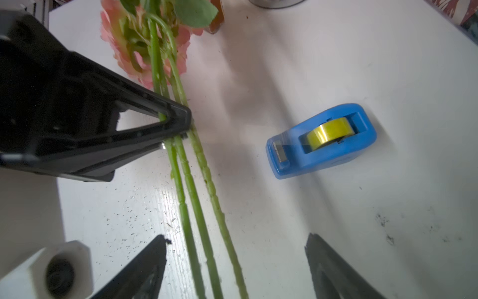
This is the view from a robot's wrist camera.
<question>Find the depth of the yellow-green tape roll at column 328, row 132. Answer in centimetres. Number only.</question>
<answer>17.9</answer>
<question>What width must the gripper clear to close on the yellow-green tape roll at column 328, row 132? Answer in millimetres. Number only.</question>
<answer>21</answer>
